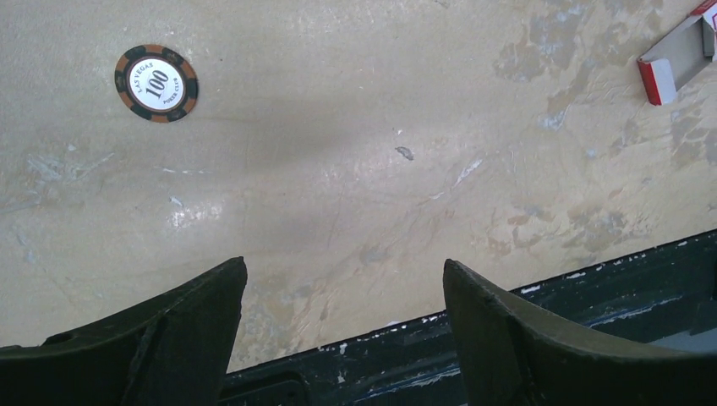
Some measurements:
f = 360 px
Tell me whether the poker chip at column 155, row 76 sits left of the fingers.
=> yes
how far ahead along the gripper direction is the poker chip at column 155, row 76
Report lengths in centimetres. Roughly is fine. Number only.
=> 10
